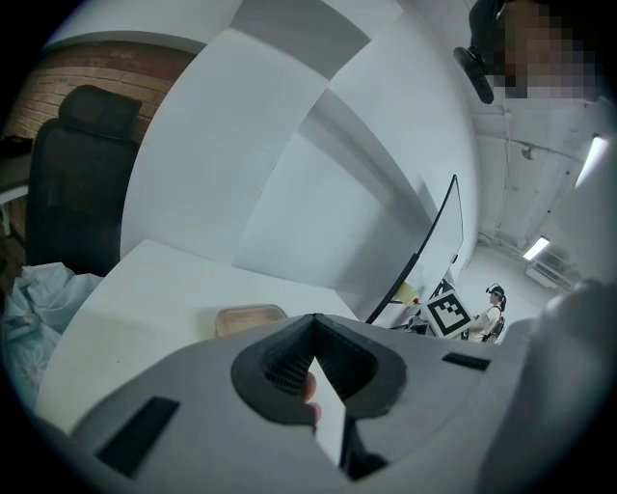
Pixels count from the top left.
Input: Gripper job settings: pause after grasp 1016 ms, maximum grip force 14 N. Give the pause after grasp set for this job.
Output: 1016 ms
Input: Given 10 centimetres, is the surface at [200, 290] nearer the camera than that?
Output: No.
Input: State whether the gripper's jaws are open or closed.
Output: The jaws look closed around a thin white item.
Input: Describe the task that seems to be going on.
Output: Handling a thin white item over a table
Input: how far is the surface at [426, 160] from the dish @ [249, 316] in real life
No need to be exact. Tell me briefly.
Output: Approximately 114 centimetres.
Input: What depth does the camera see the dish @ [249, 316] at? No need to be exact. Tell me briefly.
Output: It's 26 centimetres away.
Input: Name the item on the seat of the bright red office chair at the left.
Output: The office chair is black, not red.
